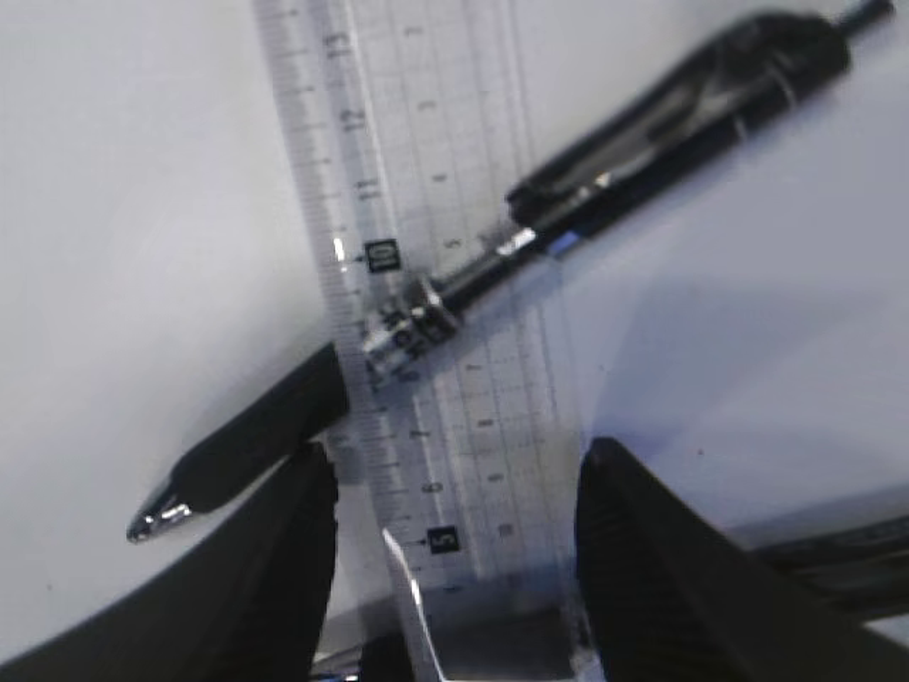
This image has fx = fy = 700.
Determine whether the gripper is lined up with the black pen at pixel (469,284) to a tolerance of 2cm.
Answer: no
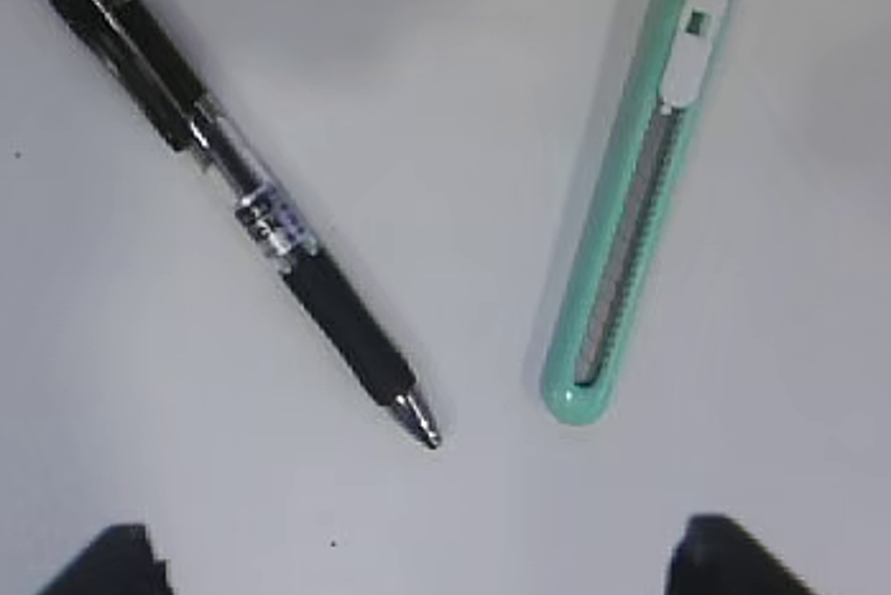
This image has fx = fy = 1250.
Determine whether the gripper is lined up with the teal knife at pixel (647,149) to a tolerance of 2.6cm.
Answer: no
